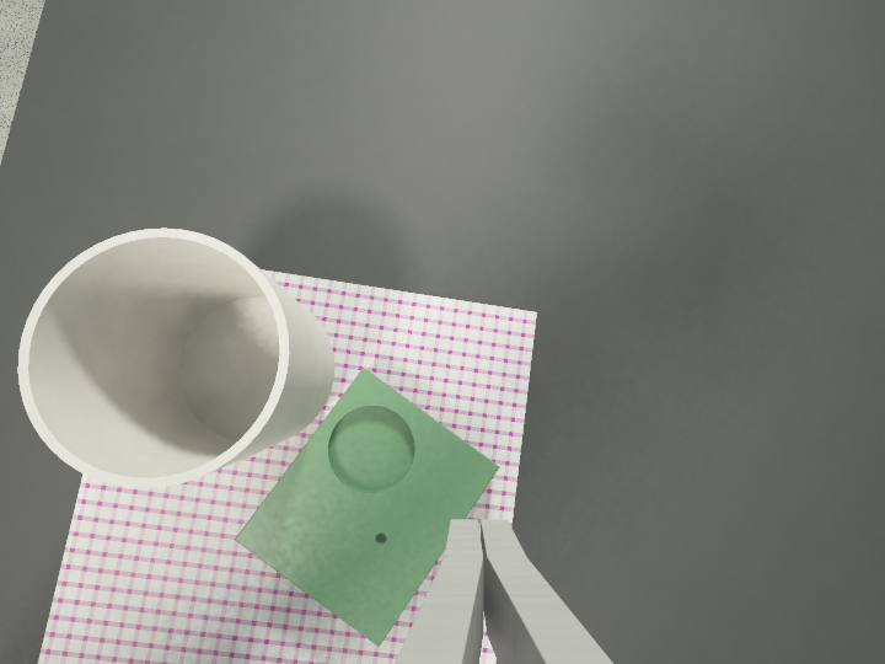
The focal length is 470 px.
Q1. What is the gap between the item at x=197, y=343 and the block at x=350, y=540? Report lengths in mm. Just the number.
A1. 6

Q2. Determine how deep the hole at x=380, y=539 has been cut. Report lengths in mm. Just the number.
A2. 4

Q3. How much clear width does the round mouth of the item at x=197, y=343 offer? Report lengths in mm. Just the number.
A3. 82

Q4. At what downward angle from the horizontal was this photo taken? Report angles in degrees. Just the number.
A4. 82

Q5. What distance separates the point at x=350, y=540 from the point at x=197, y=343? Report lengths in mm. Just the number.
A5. 136

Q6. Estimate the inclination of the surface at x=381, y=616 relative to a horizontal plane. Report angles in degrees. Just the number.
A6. 0

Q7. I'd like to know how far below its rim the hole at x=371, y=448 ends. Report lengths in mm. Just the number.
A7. 7

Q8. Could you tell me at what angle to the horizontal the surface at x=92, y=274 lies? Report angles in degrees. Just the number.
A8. 90

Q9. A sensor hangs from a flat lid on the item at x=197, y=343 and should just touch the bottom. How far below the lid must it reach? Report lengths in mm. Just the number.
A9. 103

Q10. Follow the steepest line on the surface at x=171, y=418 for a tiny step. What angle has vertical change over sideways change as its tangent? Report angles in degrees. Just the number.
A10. 89

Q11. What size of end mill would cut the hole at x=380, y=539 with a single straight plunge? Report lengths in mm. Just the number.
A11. 6

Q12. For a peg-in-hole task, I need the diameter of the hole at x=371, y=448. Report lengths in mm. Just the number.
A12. 45

